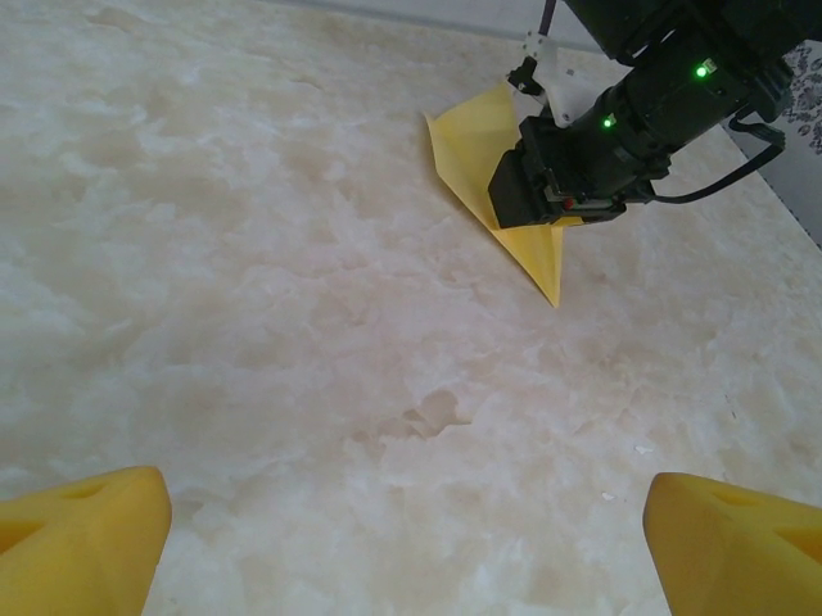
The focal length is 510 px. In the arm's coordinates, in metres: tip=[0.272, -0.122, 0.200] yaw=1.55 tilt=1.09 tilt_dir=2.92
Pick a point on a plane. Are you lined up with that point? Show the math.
Plane: pixel (465, 148)
Where the gripper would land if lowered vertically: (264, 591)
Offset right in the picture ≈ 0.115 m
Offset up in the picture ≈ 0.344 m
Picture right, in the arm's axes = (cos(yaw), sin(yaw)) = (cos(1.55), sin(1.55)) = (0.021, 1.000)
Picture up, in the arm's axes = (-sin(yaw), cos(yaw)) = (-1.000, 0.021)
Move = offset right × picture right + offset up × picture up = 0.115 × (0.021, 1.000) + 0.344 × (-1.000, 0.021) = (-0.342, 0.122) m
New position = tip + move = (0.272, -0.122) + (-0.342, 0.122) = (-0.070, 0.000) m
Distance to move = √((-0.342)² + 0.122²) = 0.363 m
Lined up (within 0.02 m)? 0.363 ≥ 0.02, so no
